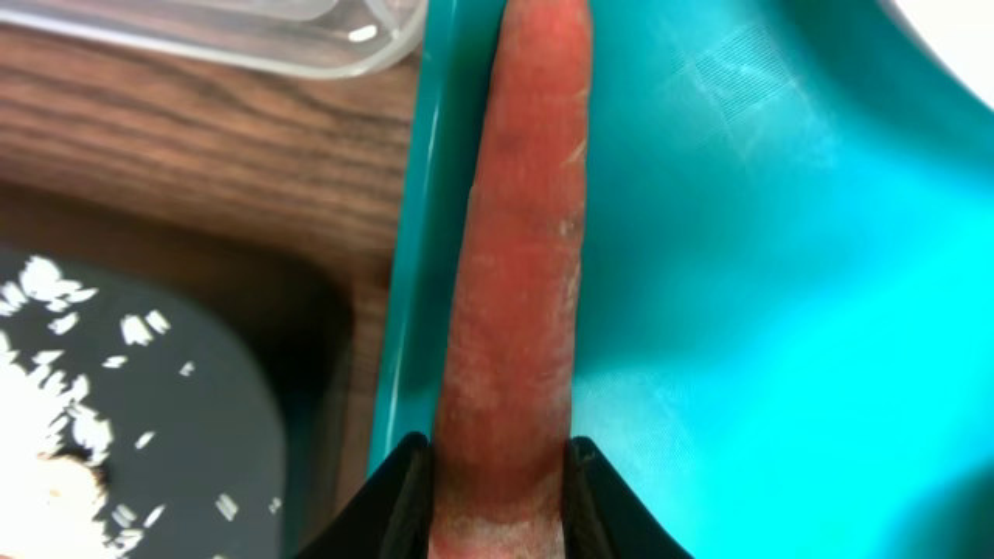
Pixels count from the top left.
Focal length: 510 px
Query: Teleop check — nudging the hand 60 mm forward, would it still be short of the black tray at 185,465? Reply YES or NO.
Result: NO
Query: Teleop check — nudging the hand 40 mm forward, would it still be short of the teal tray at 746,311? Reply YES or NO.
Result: NO
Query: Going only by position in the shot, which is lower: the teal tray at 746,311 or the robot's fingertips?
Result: In the shot, the robot's fingertips appear lower than the teal tray at 746,311.
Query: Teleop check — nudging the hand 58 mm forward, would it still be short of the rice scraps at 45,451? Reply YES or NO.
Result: NO
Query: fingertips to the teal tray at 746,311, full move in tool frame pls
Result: The fingertips will meet the teal tray at 746,311 after a gripper-frame move of 52 mm right, 21 mm up and 20 mm forward.
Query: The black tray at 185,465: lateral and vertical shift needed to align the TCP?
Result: Shift it 85 mm left and 34 mm down.
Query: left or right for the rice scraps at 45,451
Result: My answer: left.
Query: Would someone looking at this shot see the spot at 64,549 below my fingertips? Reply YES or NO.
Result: YES.
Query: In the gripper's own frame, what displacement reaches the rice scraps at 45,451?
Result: It's 127 mm left, 33 mm down and 34 mm forward in the gripper's frame.
